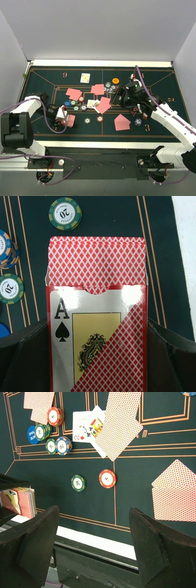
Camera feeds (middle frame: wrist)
Using depth, how far is the card box at pixel (x=98, y=335) from pixel (x=22, y=237) in centimetres?
Answer: 18.2cm
how far away is pixel (x=22, y=237) from the camera in this shot
Use centimetres.
Answer: 21.4cm
At what distance from the camera does the card box at pixel (x=98, y=335) appear in centimetres?
Answer: 9.8cm
Can you tell how far pixel (x=166, y=281) is from the camera in centimetres?
Answer: 19.2cm
